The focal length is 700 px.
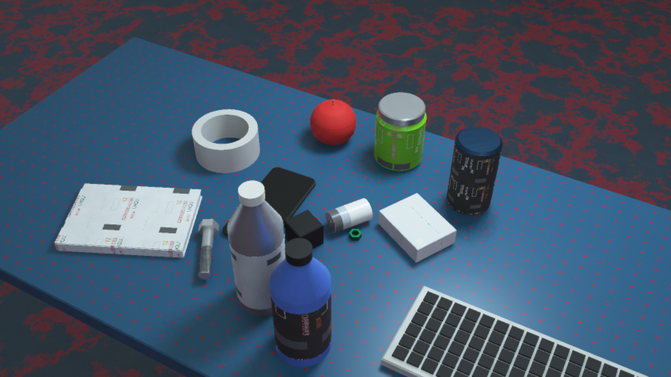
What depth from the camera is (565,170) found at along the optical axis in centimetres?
209.2

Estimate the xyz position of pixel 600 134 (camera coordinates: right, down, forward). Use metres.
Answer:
(0.842, -0.172, 2.220)

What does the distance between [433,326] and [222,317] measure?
0.887 ft

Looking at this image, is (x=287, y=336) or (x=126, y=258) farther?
(x=126, y=258)

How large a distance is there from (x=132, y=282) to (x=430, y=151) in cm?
51.1

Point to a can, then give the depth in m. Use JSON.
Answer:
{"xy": [473, 170], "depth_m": 0.976}

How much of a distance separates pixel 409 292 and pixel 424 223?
110mm

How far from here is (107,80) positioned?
129.7 centimetres

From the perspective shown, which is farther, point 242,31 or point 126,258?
point 242,31

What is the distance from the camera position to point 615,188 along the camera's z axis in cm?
203.5

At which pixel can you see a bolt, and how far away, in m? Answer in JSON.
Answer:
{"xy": [207, 246], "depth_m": 0.968}

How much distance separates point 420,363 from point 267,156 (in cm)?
45.2

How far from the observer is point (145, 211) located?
102.5 cm

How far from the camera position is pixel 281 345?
2.742ft

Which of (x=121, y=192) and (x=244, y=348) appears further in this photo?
(x=121, y=192)

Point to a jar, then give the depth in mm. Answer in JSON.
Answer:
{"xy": [400, 132], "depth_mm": 1051}

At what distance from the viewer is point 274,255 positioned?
32.99 inches

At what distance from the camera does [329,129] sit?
3.653ft

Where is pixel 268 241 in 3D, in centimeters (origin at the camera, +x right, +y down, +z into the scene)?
(-7.8, 6.2, 81.7)

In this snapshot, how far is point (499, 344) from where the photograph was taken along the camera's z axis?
2.804ft
